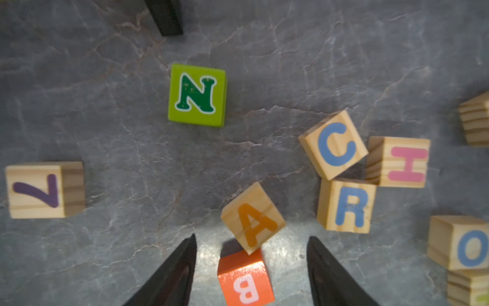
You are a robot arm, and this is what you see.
<question>The green block located at [197, 84], left or right of the fingertips, and how much? Reply in plain English.</question>
<answer>That's 0.026 meters to the left.</answer>
<question>how much do we shift the wrist sideways to center the fingers on the orange block located at [242, 270]
Reply in plain English.</question>
<answer>Maybe 0.002 meters to the left.</answer>
<question>what depth is the green block located at [197, 84] at
Reply in plain English.</question>
<answer>The green block located at [197, 84] sits about 0.092 meters away.</answer>
